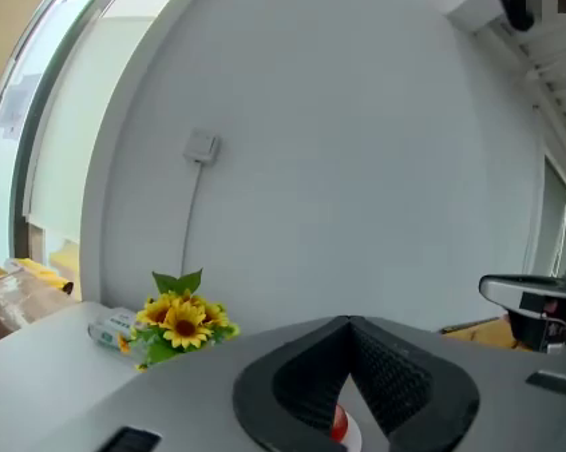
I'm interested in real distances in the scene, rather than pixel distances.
### Work out how far the point at (264, 119) is from the point at (297, 318).
627 millimeters

### Which lies at a shorter distance from the camera: the point at (260, 325) or the point at (177, 325)?
the point at (177, 325)

### Guess how far the point at (297, 318) is from the lens.
634 millimeters

### the depth at the point at (386, 260)?
635 millimeters

